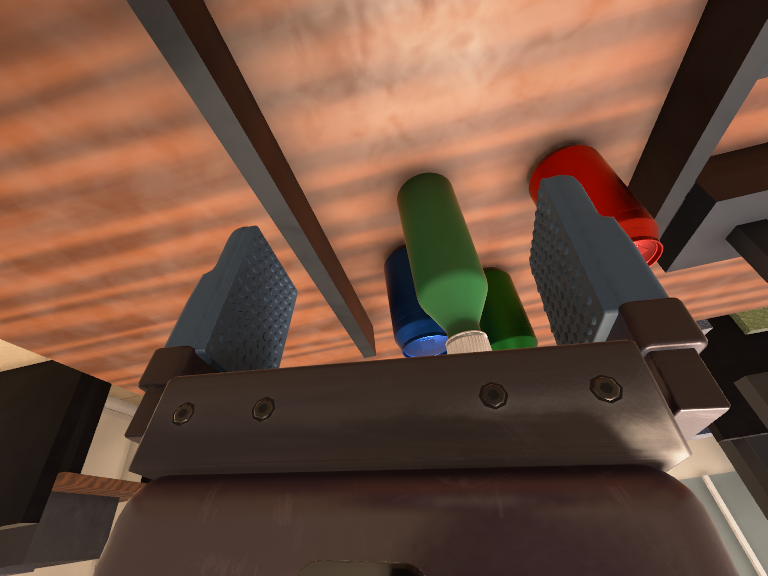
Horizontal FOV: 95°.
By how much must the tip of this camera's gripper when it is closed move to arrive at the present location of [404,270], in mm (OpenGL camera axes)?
(16, 2, -241)

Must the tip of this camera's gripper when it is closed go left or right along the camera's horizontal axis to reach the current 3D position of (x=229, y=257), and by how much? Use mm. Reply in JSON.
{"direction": "left", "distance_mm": 56}

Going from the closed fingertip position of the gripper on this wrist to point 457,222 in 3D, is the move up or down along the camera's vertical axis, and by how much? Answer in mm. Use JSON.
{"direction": "up", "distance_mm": 38}

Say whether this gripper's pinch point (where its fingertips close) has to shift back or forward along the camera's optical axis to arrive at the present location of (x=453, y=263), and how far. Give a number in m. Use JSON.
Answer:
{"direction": "forward", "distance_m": 0.128}

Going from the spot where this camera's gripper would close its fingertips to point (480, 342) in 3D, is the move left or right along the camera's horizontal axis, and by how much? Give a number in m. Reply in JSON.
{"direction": "right", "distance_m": 0.059}

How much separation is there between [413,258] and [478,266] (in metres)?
0.052

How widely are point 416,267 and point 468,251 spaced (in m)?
0.042

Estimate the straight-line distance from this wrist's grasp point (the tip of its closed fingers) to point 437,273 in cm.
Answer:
13.2

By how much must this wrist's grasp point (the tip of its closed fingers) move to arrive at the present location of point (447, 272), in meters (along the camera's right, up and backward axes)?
(0.041, -0.005, -0.125)

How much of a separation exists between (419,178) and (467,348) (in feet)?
0.545

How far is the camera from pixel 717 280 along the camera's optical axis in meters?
0.556

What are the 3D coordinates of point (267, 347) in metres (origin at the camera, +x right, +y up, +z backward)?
(-0.040, -0.020, -0.121)

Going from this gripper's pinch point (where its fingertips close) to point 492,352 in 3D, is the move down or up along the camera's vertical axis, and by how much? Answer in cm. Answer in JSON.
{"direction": "down", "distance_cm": 2.8}

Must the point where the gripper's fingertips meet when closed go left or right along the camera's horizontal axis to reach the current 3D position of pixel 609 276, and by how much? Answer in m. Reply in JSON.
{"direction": "right", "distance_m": 0.045}

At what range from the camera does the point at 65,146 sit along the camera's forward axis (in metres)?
0.268

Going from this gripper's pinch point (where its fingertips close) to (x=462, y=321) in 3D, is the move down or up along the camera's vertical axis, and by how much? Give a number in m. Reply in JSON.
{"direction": "down", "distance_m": 0.040}

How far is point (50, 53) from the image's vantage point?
0.725 feet

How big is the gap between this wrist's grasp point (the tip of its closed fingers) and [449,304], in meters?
0.131

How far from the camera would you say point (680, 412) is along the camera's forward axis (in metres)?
0.060

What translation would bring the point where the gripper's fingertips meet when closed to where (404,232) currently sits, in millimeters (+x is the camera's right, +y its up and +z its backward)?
(13, 33, -182)
